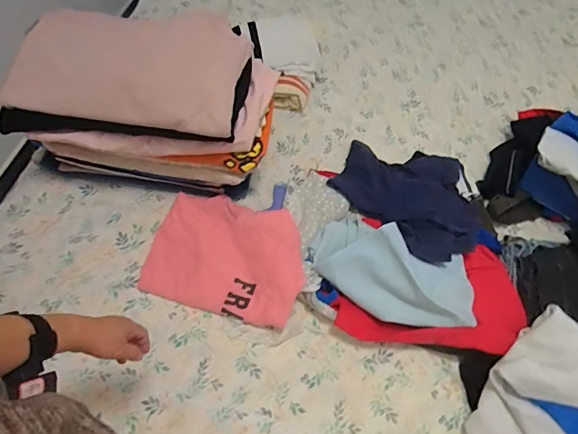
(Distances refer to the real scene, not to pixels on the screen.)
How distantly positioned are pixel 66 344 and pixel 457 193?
869 millimetres

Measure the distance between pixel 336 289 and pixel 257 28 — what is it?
801 millimetres

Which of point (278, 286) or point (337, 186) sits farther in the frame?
point (337, 186)

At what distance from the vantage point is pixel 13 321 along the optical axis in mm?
488

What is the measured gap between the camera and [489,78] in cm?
133.5

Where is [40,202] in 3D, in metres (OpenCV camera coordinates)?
(-0.618, -0.036, 1.059)

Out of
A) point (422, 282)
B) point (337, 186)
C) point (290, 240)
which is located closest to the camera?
point (422, 282)

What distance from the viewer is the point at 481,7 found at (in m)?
1.503

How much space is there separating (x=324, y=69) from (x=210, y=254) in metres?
0.688

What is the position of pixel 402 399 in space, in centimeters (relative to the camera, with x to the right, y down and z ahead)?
(23.4, 37.6, 87.8)

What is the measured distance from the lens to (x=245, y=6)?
1.436 m

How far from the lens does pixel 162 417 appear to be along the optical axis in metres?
0.836

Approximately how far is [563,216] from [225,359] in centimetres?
87.6

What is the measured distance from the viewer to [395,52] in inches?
53.78

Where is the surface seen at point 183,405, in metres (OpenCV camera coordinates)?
(-0.209, 0.373, 0.845)

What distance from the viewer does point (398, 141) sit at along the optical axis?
1.192 meters

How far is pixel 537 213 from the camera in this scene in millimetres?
1076

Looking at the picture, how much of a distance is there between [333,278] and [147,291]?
1.376ft

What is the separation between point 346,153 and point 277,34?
43.8cm

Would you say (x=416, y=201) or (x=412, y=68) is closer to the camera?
(x=416, y=201)

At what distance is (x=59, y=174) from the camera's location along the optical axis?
109.9 centimetres

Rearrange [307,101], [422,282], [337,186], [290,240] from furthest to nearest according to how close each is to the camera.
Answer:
[307,101], [337,186], [290,240], [422,282]

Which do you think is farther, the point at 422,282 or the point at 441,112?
the point at 441,112
